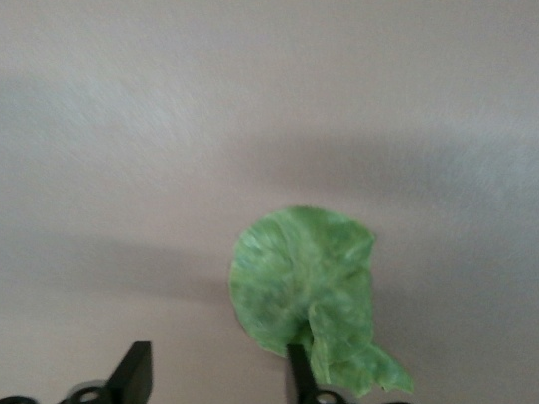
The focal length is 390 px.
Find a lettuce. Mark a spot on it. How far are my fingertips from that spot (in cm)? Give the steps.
Where the fingertips would meet: pixel (218, 374), depth: about 16.4 cm
Lettuce: pixel (300, 283), depth: about 21.5 cm
Ahead = object depth - fingertip depth = 21.5 - 16.4 = 5.1 cm
Right of the fingertips: about 4.3 cm
Down from the fingertips: about -3.2 cm
Total distance = sqrt(ahead^2 + right^2 + down^2) = sqrt(5.1^2 + 4.3^2 + (-3.2)^2) = 7.4 cm
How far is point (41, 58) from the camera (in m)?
0.214
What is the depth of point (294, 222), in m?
0.219
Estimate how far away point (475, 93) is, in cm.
20.3
